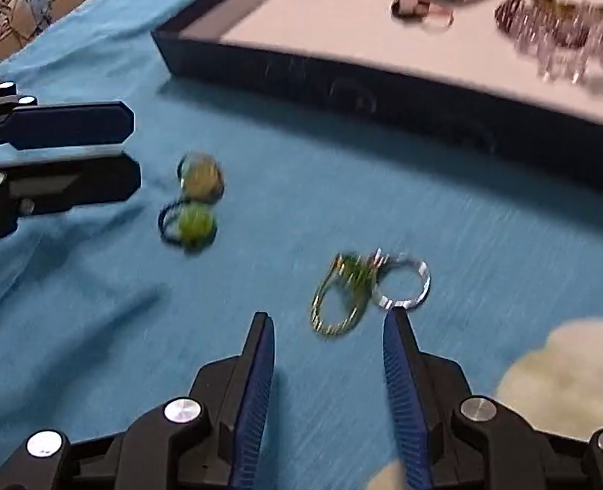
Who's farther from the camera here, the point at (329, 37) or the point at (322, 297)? the point at (329, 37)
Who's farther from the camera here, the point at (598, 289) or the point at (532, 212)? the point at (532, 212)
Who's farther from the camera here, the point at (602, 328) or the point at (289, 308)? the point at (289, 308)
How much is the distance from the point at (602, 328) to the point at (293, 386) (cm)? about 9.3 cm
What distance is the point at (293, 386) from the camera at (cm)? about 13.2 cm
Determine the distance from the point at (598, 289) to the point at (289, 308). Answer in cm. about 9.8 cm
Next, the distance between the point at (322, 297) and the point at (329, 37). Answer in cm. about 16.1 cm
